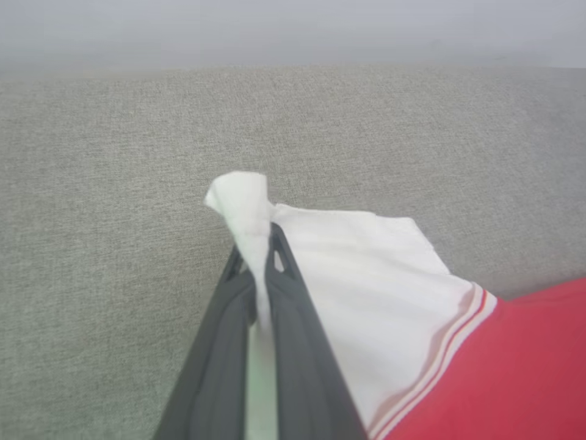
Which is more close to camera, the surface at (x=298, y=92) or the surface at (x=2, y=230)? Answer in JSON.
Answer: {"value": "surface at (x=2, y=230)"}
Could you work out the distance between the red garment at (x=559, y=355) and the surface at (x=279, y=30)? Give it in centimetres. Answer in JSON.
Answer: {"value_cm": 42.3}
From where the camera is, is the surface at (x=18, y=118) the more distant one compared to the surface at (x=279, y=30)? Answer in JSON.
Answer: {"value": false}
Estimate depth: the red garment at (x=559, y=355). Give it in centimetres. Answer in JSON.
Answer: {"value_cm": 18.6}
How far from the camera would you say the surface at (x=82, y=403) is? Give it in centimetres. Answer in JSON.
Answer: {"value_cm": 13.4}
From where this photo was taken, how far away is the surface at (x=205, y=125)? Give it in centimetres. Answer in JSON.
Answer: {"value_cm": 21.5}
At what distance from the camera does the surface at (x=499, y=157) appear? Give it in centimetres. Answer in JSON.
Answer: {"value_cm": 25.9}
